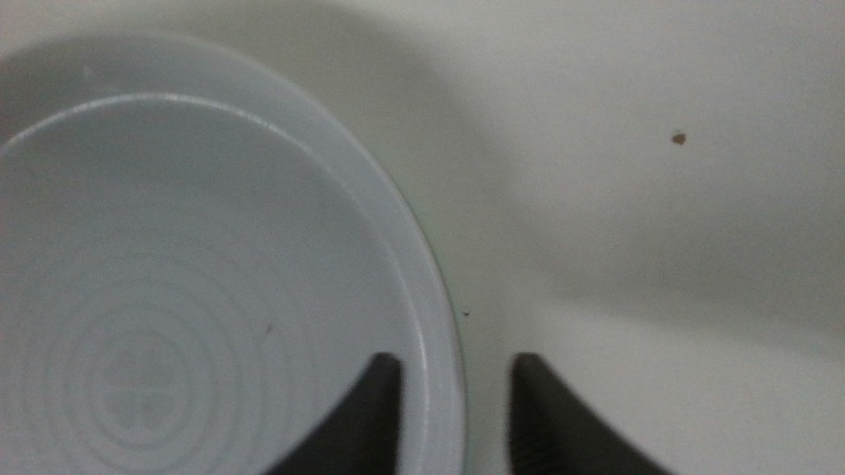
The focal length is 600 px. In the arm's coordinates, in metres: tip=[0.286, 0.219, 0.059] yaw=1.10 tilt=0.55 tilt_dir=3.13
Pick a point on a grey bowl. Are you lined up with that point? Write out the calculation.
Grey bowl: pixel (198, 290)
Where the gripper would land: (495, 371)
Offset right in the picture ≈ -0.092 m
Offset up in the picture ≈ 0.023 m
Picture right, in the arm's axes = (cos(yaw), sin(yaw)) = (cos(1.10), sin(1.10)) = (0.454, 0.891)
Picture up, in the arm's axes = (-sin(yaw), cos(yaw)) = (-0.891, 0.454)
Move = offset right · picture right + offset up · picture up = -0.092 · (0.454, 0.891) + 0.023 · (-0.891, 0.454) = (-0.062, -0.072) m
Goal = tip + move = (0.286, 0.219) + (-0.062, -0.072) = (0.224, 0.147) m
Distance to move = √((-0.062)² + (-0.072)²) = 0.095 m
Lined up (within 0.02 m)? 0.095 ≥ 0.02, so no
